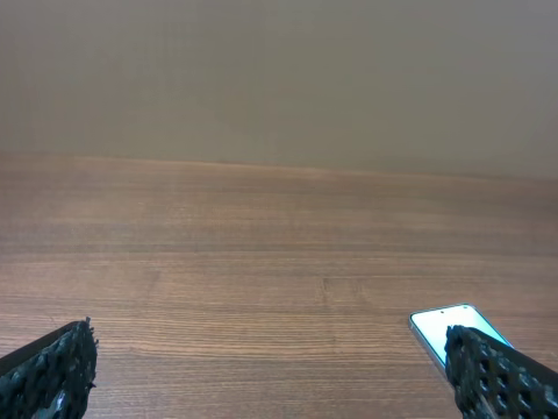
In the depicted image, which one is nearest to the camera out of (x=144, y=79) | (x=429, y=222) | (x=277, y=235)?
(x=277, y=235)

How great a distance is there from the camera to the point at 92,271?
1.223ft

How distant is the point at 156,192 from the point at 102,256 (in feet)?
0.495

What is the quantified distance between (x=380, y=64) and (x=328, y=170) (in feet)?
0.588

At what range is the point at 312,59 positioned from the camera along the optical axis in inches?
21.60

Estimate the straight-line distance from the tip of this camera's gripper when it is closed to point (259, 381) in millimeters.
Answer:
205

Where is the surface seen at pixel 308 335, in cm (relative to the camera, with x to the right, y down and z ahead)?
(2.5, 10.7, 31.9)

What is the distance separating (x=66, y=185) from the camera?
52.5cm

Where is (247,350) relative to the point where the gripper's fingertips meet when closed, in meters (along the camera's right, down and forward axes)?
(-0.025, 0.079, 0.205)

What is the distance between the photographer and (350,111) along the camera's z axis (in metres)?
0.589

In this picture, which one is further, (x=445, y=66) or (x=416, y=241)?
(x=445, y=66)

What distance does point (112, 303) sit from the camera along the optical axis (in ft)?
1.107

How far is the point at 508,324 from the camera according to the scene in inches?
13.75

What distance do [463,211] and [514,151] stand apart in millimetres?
198

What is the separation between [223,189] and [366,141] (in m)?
0.247

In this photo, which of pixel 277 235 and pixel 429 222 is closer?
pixel 277 235

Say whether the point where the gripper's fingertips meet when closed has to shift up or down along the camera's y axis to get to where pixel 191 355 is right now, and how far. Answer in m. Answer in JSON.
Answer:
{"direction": "down", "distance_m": 0.080}

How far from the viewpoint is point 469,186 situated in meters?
0.611

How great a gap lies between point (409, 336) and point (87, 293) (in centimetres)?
29.2

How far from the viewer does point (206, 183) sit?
1.838 ft

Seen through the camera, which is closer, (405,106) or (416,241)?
(416,241)

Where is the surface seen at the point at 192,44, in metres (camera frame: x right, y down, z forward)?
(-0.123, -0.233, 0.533)

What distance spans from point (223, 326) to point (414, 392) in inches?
6.24

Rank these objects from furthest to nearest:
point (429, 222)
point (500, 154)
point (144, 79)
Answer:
point (500, 154)
point (144, 79)
point (429, 222)

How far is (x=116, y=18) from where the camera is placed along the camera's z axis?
51.2 centimetres

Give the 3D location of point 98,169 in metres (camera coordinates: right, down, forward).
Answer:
(-0.277, -0.062, 0.576)

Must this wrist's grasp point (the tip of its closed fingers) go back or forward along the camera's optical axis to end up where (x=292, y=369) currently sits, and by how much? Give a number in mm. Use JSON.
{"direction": "forward", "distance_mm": 193}
